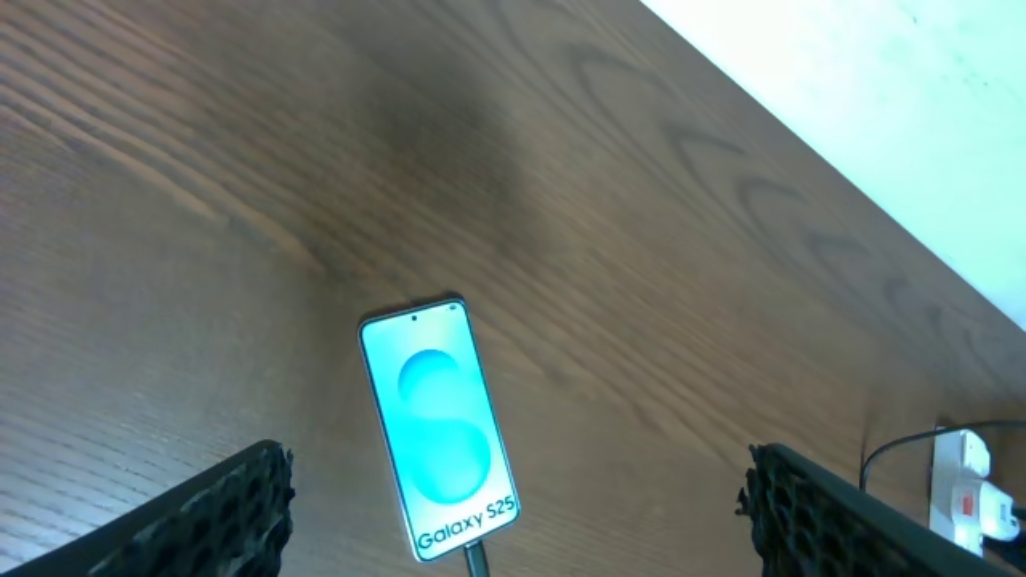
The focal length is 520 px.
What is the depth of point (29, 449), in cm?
23.6
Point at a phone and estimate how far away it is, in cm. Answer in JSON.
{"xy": [440, 425], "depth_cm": 31.6}
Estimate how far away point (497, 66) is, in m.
0.387
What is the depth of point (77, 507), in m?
0.240
